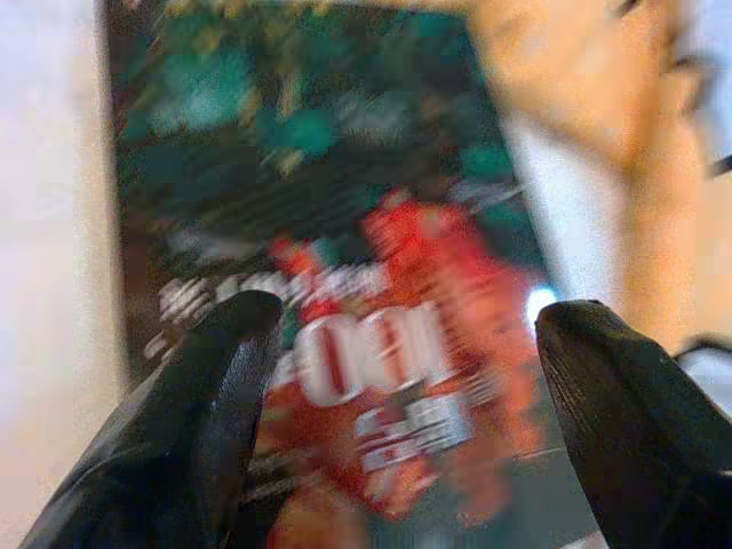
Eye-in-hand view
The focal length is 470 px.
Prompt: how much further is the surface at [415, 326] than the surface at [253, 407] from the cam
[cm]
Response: The surface at [415, 326] is 5.3 centimetres farther back.

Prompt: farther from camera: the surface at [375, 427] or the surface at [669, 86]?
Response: The surface at [669, 86], I'd say.

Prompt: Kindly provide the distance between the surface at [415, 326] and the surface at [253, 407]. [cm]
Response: Around 6.4 centimetres, point to point.

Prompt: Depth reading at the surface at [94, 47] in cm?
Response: It's about 13.9 centimetres away.

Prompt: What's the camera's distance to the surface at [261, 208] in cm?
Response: The camera is 13.3 centimetres from the surface at [261, 208].

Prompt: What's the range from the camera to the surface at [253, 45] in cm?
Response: That's 15.1 centimetres.

